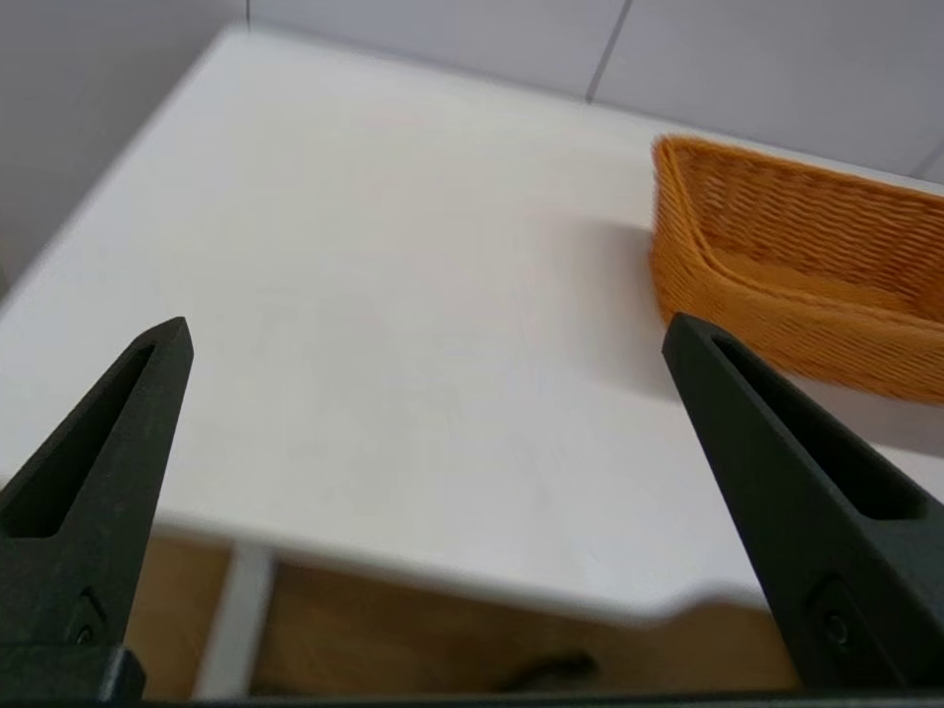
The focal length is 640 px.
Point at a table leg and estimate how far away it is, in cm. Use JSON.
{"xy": [239, 620], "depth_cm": 93.9}
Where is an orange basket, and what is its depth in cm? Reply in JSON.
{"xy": [847, 268], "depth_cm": 55.9}
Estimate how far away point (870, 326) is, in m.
0.402
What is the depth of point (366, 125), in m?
0.601
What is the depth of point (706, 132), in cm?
73.7
